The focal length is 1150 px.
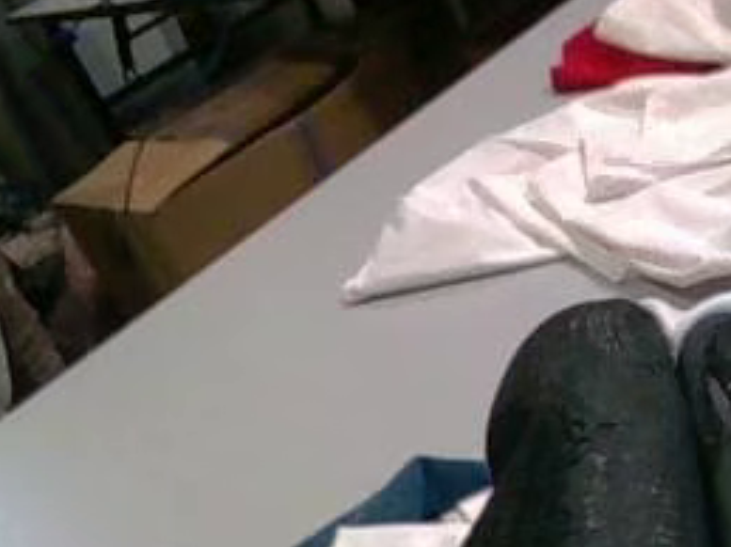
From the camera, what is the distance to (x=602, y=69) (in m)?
0.758

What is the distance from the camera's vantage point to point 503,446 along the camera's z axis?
3.18 inches

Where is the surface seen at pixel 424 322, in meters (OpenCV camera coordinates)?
(0.031, 0.026, 0.589)

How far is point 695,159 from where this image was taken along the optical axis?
1.820 ft

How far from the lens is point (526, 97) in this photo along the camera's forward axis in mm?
798

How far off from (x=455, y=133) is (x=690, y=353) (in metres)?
0.720

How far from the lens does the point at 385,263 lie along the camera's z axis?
634 millimetres

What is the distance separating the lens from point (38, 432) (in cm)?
67.4

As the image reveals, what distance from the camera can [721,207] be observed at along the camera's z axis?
0.508m

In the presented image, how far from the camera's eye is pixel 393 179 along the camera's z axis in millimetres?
772

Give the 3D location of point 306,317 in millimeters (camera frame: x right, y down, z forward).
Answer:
(-32, 25, 652)

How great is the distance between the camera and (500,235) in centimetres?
61.1

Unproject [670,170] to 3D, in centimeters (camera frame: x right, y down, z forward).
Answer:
(15.3, -5.2, 56.4)
